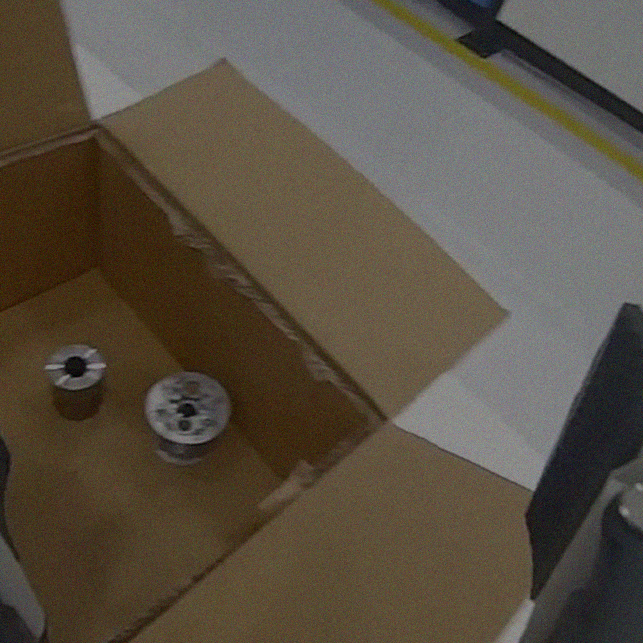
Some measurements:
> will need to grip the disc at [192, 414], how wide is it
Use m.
0.060 metres
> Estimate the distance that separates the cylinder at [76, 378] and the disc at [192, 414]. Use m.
0.086 metres
